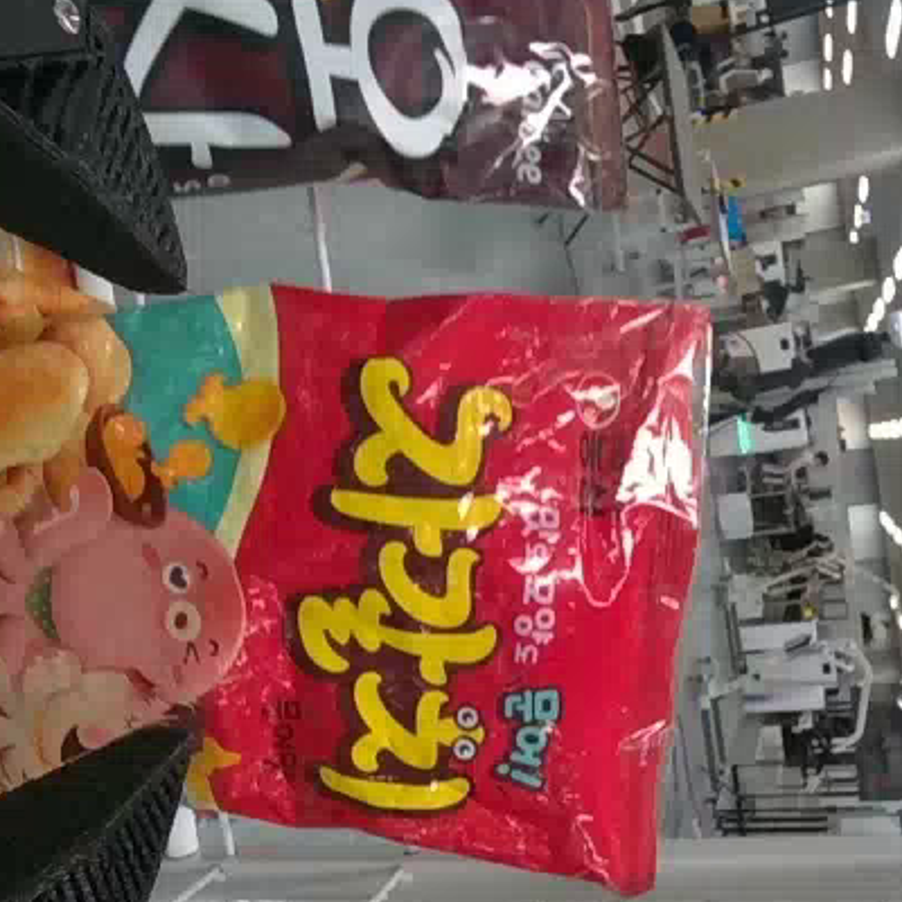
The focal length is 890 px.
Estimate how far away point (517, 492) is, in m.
0.245
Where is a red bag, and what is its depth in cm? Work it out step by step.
Position in the image: (407, 591)
Endpoints: (277, 820), (343, 296)
Span in the image = sqrt((343 - 277)^2 + (820 - 296)^2) = 528 px
True span ≈ 15.3 cm
Depth = focal length * true span / span in the image = 890 * 15.3 / 528 = 25.8 cm
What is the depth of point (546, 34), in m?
0.264
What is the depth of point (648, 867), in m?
0.275
